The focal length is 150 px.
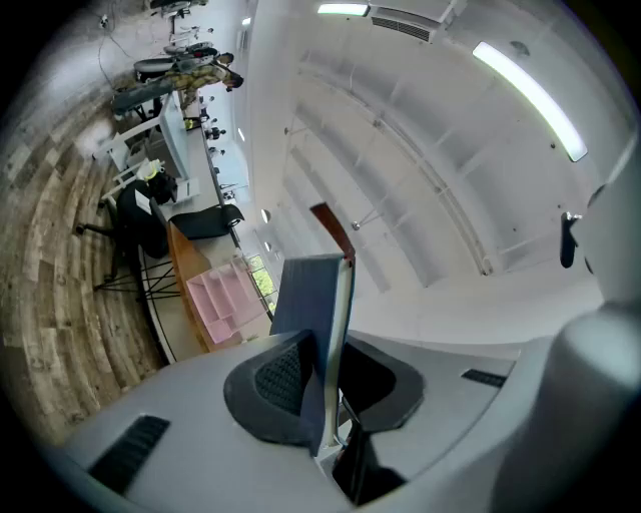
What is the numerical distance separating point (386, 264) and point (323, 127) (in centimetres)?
367.0

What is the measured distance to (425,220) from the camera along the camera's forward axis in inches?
86.68

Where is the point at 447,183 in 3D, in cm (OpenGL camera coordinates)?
(163.0, 93.3, -152.4)

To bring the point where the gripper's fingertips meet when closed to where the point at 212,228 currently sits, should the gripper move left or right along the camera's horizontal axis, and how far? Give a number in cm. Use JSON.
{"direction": "left", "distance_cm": 85.7}

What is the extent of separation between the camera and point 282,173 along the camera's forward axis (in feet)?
16.69

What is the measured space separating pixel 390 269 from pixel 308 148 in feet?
13.05

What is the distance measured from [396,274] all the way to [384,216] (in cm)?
129.9

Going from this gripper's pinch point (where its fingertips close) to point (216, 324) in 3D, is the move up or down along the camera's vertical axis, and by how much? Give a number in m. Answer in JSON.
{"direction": "down", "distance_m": 0.264}

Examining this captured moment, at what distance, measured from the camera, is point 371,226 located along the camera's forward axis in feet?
10.65

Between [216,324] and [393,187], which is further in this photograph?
[393,187]

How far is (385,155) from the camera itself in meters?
2.28

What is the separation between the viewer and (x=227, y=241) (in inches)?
48.48

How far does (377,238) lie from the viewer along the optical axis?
324.6 centimetres

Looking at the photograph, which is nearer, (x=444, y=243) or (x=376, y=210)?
(x=444, y=243)

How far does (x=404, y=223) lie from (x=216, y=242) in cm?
286.2

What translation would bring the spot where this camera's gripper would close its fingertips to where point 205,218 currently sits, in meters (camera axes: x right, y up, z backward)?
(-1.009, 0.371, -0.997)

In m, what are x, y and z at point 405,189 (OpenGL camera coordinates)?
(1.422, 1.120, -2.272)

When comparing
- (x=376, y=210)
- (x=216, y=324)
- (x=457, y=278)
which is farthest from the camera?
(x=376, y=210)

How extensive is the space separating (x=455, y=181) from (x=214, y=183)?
2.87 metres

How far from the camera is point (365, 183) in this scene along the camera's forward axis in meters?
2.92

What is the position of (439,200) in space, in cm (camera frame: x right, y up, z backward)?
(164.3, 76.5, -173.9)

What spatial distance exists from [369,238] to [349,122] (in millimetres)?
2580

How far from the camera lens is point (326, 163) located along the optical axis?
3.62 metres

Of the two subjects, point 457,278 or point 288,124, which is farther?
point 288,124

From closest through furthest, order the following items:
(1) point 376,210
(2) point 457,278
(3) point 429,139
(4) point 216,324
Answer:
(4) point 216,324, (3) point 429,139, (2) point 457,278, (1) point 376,210

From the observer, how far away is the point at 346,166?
9.727 feet

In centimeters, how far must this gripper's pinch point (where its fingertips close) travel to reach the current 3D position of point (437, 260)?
293.4
